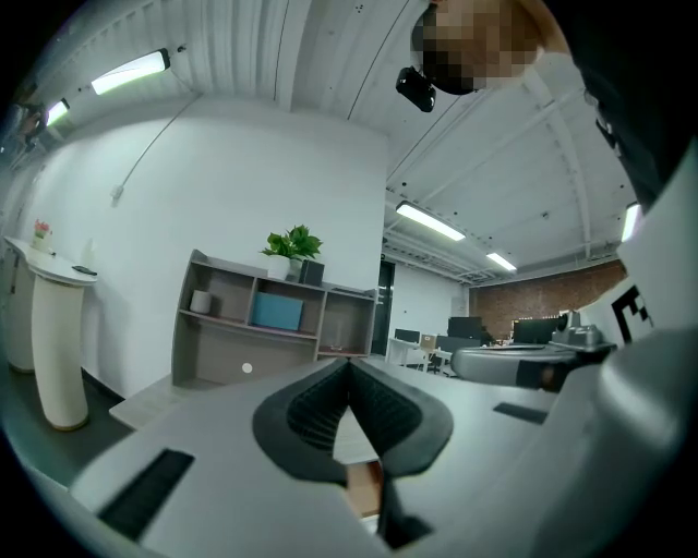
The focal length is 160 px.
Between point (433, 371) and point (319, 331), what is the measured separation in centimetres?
369.1

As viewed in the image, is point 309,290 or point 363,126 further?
point 363,126

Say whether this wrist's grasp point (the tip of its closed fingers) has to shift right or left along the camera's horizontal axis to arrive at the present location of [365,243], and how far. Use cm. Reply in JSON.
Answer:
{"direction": "right", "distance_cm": 10.9}

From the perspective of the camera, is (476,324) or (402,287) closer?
(476,324)

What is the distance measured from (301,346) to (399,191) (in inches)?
88.45

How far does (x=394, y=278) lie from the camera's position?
4027 mm

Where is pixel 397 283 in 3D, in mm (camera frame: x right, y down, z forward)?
(1279, 145, 4035)

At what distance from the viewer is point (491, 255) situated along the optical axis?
251.4cm

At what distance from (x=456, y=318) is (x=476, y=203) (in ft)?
5.99

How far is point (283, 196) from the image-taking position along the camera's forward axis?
33.91 inches

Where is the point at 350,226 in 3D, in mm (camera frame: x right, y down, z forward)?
(23, -317, 972)

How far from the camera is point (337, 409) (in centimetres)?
9.3

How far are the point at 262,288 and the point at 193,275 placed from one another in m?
0.33

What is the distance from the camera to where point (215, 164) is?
748mm

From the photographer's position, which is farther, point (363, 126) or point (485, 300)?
point (485, 300)

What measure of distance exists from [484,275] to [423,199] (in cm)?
381.6

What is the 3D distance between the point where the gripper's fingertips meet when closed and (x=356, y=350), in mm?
789

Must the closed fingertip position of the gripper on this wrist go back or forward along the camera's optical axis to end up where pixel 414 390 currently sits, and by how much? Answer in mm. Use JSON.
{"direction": "back", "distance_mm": 52}

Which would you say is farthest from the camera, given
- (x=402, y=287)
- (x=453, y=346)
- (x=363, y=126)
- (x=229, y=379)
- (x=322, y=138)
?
(x=402, y=287)

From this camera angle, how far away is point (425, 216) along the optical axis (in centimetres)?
184.4

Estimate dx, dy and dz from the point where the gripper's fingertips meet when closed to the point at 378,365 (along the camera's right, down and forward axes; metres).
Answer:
(0.012, 0.002, -0.015)

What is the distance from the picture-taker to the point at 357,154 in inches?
43.93

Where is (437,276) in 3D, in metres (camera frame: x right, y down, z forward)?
(2.709, -0.057, 4.525)

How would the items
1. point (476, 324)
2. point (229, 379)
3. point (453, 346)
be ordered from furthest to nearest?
point (453, 346) → point (476, 324) → point (229, 379)

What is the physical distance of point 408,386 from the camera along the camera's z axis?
0.06 meters

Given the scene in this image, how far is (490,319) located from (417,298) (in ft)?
8.55

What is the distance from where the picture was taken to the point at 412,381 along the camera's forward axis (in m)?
0.07
